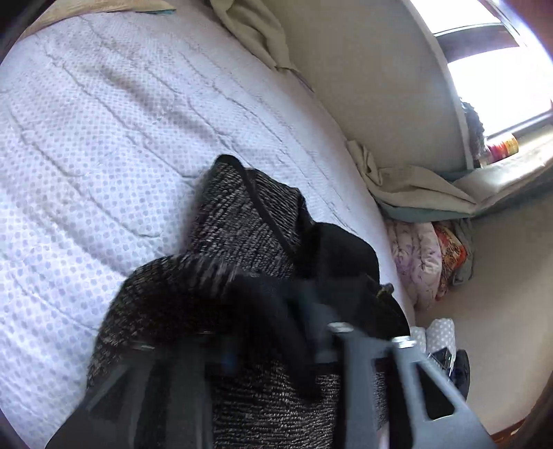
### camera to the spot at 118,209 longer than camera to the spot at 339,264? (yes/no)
No.

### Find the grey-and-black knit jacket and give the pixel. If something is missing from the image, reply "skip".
242,221

